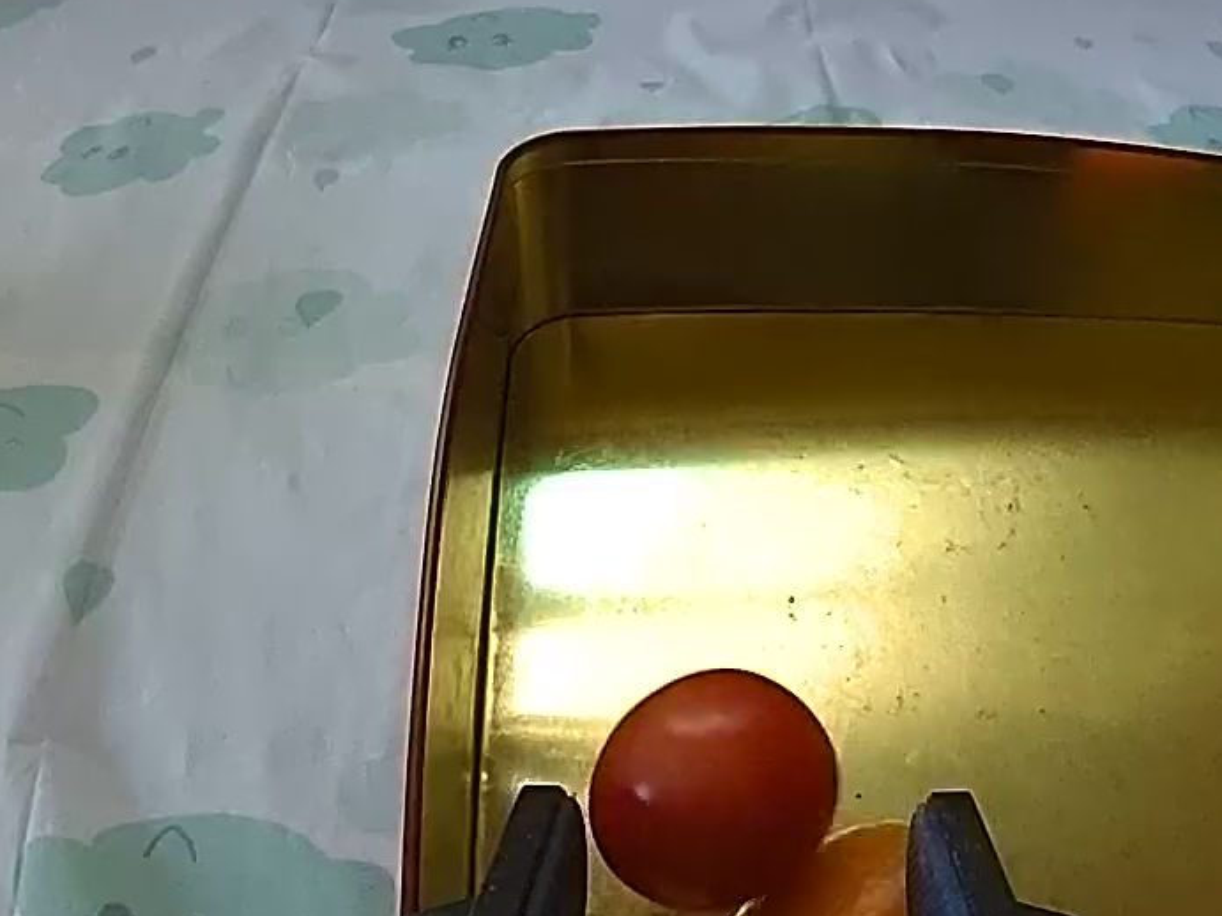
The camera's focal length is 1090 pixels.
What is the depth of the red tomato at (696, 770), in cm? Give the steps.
Physical span ≈ 2.6 cm
Opposite edges: (645, 699), (776, 880)
Span in the image = √((776 − 645)² + (880 − 699)²) = 223 px
Depth = focal length × physical span ÷ span in the image = 1090 × 2.6 ÷ 223 = 12.7 cm
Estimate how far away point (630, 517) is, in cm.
20.5
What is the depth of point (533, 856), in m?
0.102
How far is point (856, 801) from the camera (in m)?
0.173
